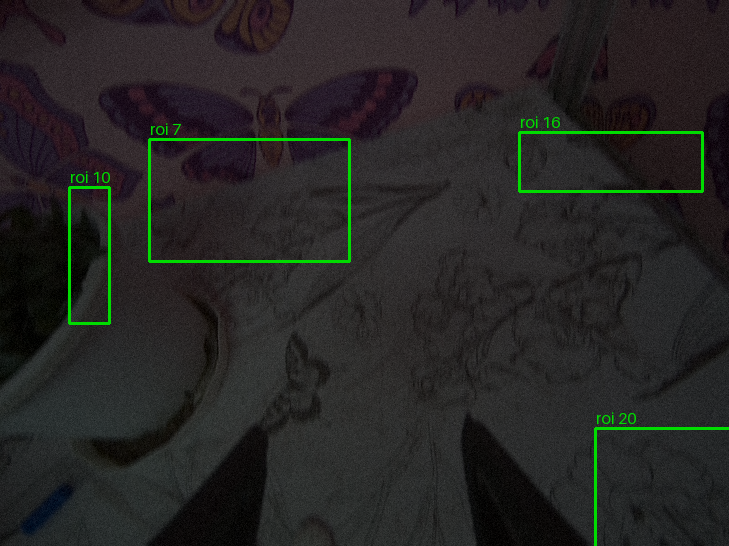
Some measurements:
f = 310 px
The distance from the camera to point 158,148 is 0.404 metres.
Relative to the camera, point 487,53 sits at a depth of 0.378 metres.
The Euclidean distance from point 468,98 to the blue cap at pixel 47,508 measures 0.607 metres.
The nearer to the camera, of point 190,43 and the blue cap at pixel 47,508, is the blue cap at pixel 47,508.
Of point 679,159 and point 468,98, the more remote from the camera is point 468,98.
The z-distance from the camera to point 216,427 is 0.280 metres.
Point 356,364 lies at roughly 0.280 metres from the camera.
